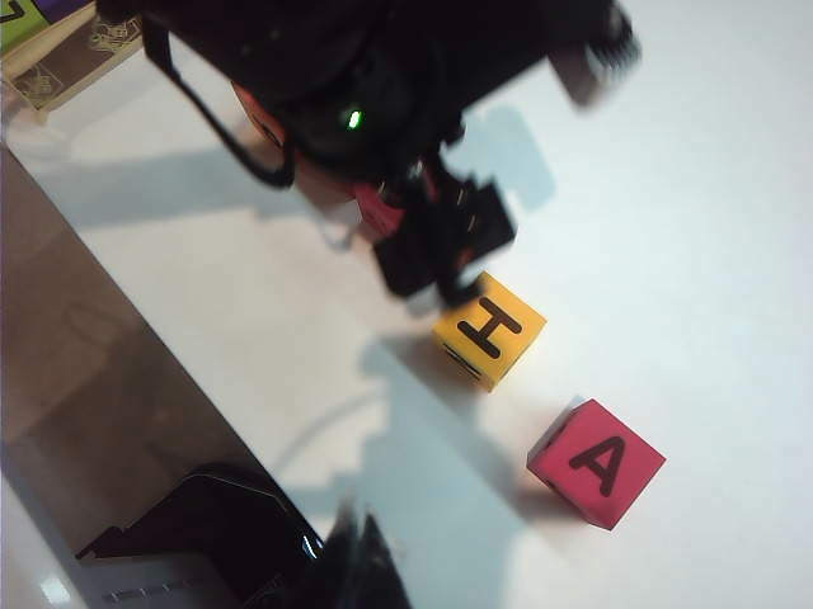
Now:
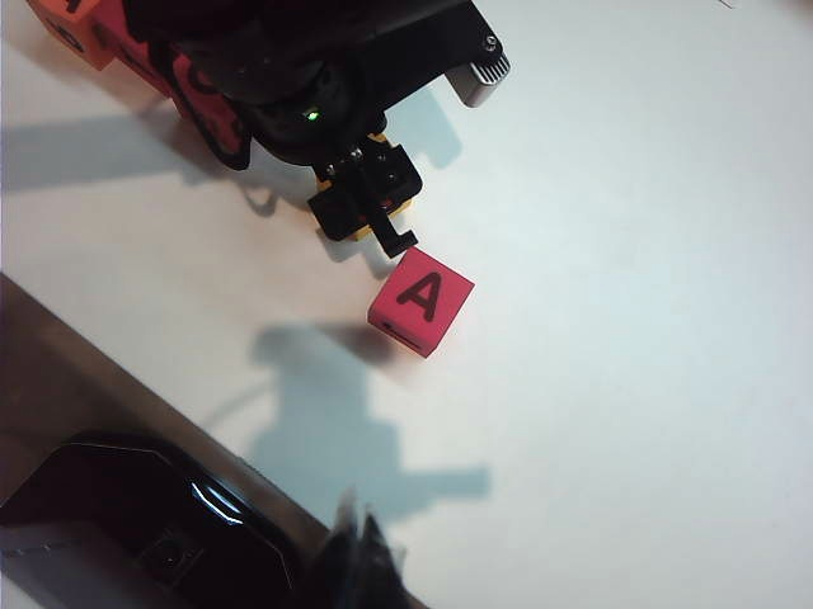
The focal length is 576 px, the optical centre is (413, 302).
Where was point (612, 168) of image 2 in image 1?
out of view
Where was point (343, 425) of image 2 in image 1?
[485, 583]
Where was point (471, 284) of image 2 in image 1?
[660, 454]
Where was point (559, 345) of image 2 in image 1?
[756, 532]
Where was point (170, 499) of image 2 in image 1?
[282, 549]
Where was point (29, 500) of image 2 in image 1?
[157, 524]
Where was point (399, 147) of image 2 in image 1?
moved
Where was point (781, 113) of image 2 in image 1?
out of view
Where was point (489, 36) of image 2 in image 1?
moved
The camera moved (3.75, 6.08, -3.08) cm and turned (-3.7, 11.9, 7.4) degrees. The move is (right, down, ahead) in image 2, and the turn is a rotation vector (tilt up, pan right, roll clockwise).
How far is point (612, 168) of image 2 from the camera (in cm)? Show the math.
Same point in image 1: out of view, so can't triangulate
Depth: about 46.7 cm
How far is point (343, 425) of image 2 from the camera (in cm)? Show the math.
Same point in image 1: (485, 583)
Lens distortion: small
Without the rotation = (485, 583) rotated by (3.7, -11.9, -7.4) degrees = (397, 532)
Parallax in y = 532 - 425 = 107 px
Pixels from centre = 532 - 302 = 230 px
Depth = (focal length * move down - pixels from centre * move ahead) / parallax = (576 * 6.08 - 230 * (-3.08)) / 107 = (3502.08 - (-708.4)) / 107 = 4210.48 / 107 = 39.4 cm
